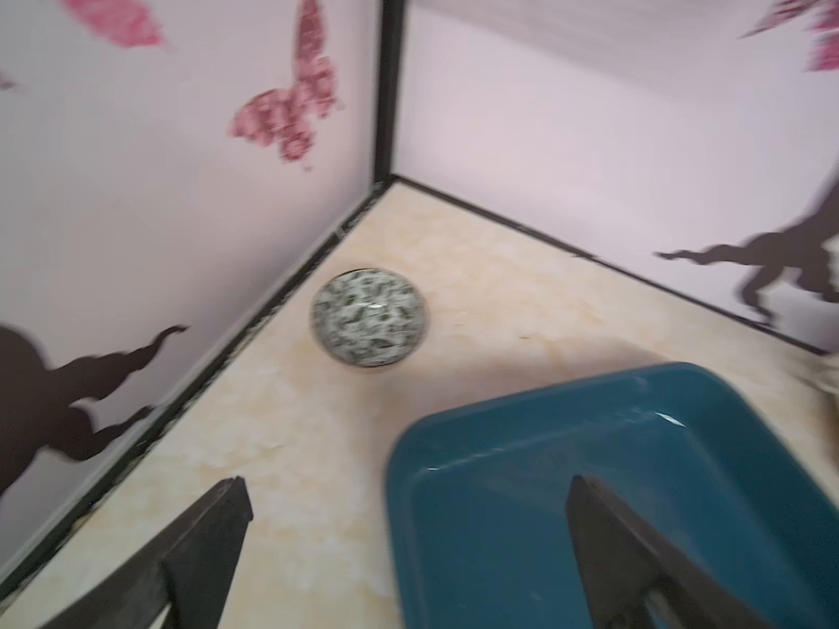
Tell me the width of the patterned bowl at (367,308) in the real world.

4.6 inches.

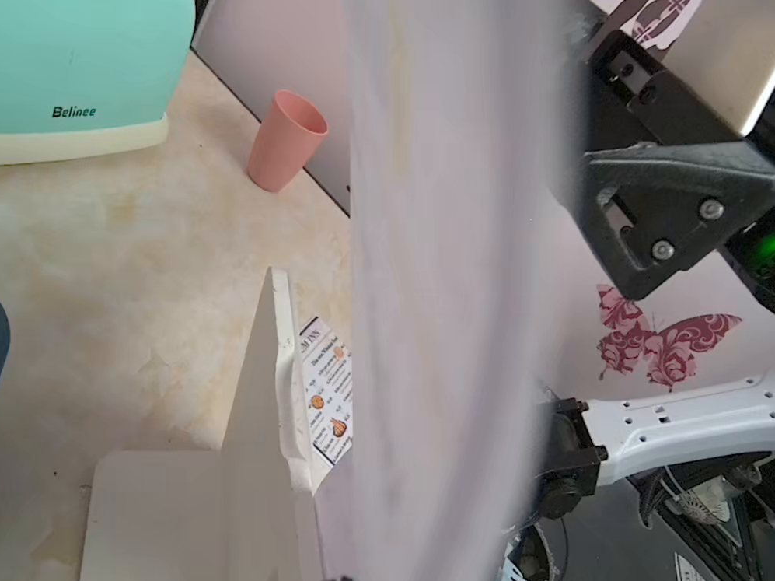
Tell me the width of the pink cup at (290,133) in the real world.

2.8 inches.

